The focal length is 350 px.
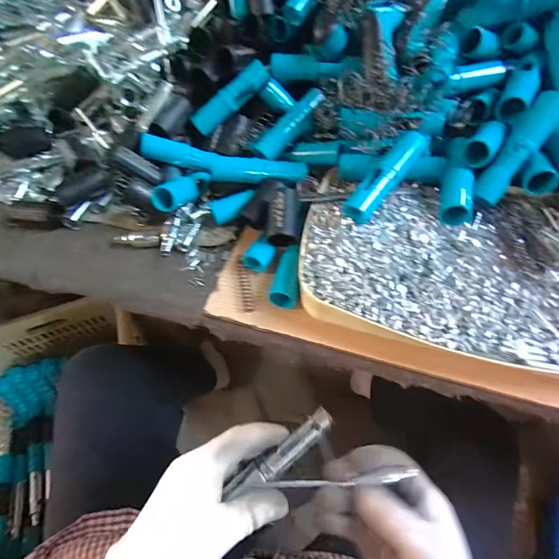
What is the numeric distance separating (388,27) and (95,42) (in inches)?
18.14

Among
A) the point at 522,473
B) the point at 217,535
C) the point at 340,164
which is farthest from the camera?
the point at 522,473

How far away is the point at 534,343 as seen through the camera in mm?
317

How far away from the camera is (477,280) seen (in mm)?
336

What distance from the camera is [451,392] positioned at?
1.151 ft

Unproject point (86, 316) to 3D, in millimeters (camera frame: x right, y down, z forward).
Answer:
(-458, 88, 831)

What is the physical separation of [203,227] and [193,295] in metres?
0.101

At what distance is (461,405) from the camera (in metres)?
0.574

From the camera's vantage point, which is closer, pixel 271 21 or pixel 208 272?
pixel 208 272

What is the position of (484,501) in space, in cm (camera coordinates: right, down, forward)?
(31.2, 33.7, 53.2)

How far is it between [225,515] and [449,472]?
46.1 centimetres

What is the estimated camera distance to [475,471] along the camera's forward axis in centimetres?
54.8

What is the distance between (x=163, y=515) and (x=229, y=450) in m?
0.061

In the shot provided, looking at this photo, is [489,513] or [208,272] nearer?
[208,272]

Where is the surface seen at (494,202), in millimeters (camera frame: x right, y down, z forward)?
(233, -83, 379)

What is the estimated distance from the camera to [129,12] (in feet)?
1.832

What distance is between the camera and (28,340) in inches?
30.72

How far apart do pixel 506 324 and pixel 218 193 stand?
1.179ft

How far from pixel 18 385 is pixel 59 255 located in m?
0.530

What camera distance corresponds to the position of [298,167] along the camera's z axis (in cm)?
45.4

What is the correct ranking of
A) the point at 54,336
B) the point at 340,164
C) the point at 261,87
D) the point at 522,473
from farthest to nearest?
the point at 54,336 > the point at 522,473 > the point at 261,87 > the point at 340,164

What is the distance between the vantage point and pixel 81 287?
1.414 feet

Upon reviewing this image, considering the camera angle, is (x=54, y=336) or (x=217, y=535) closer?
(x=217, y=535)
